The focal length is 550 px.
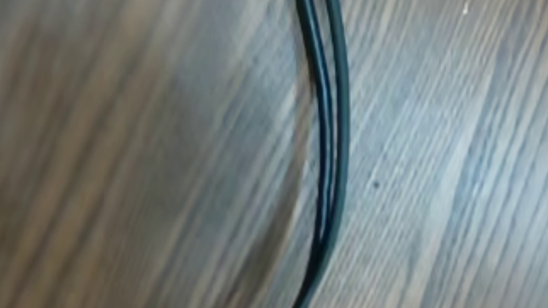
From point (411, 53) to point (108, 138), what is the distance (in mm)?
105

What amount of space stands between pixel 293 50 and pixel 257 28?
0.014 m

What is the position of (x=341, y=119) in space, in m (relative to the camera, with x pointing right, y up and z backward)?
(0.023, 0.012, -0.187)

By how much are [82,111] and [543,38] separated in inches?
6.72

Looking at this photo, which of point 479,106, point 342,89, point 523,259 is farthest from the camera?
point 523,259

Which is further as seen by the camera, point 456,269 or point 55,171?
point 456,269

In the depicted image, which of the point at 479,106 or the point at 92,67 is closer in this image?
the point at 92,67

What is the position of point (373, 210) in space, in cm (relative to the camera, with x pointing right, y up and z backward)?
(3.8, -2.1, -20.6)

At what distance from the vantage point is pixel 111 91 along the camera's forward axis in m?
0.166

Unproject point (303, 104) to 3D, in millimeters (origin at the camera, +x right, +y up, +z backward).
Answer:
(10, 17, -186)

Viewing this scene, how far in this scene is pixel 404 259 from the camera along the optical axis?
217mm

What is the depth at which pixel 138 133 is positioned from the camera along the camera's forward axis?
0.172 meters

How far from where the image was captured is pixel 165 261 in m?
0.186

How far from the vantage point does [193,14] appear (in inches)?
6.58

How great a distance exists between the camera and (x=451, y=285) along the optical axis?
22.9 centimetres

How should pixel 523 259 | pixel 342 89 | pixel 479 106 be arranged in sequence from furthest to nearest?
pixel 523 259
pixel 479 106
pixel 342 89

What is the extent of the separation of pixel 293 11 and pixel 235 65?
0.025 m

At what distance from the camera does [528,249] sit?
23.8cm

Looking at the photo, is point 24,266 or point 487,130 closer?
point 24,266

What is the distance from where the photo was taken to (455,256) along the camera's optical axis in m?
0.225

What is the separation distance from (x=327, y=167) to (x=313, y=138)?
1.1cm

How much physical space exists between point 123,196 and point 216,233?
0.109ft

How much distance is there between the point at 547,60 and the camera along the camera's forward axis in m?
0.213
